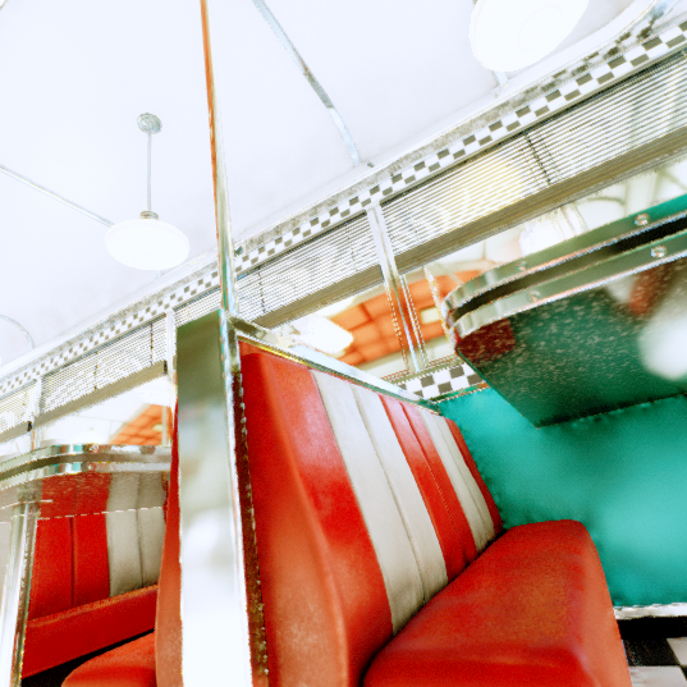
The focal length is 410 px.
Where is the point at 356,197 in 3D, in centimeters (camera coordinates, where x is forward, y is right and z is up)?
(289, 9, 104)

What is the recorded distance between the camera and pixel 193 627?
689 millimetres

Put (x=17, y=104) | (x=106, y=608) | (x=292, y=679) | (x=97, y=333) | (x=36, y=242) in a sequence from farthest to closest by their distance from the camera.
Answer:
1. (x=97, y=333)
2. (x=36, y=242)
3. (x=17, y=104)
4. (x=106, y=608)
5. (x=292, y=679)

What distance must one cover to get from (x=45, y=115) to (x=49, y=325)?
8.35 feet

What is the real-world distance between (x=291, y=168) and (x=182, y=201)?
3.08ft

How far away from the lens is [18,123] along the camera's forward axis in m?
2.40

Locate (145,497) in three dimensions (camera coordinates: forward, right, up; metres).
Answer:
(1.68, -0.81, -0.63)

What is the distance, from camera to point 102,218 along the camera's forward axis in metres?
3.21

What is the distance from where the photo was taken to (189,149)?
2792mm

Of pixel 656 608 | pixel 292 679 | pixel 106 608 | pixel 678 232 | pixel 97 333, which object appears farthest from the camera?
pixel 97 333

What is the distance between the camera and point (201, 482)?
76 cm

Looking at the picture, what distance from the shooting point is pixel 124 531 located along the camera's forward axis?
2448 millimetres

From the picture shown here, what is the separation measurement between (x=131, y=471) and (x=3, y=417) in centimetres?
467

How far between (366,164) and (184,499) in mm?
2550

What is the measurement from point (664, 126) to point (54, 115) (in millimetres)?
3416

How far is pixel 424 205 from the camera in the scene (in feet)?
8.73

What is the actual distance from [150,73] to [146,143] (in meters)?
0.50

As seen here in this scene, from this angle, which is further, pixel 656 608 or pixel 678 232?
pixel 656 608

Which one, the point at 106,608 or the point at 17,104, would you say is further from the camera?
the point at 17,104

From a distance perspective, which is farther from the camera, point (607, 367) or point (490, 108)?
point (490, 108)

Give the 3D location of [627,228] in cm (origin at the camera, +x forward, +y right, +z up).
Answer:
(48, 33, 13)

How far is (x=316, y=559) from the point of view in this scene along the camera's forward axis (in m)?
0.67

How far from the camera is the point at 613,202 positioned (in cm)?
213
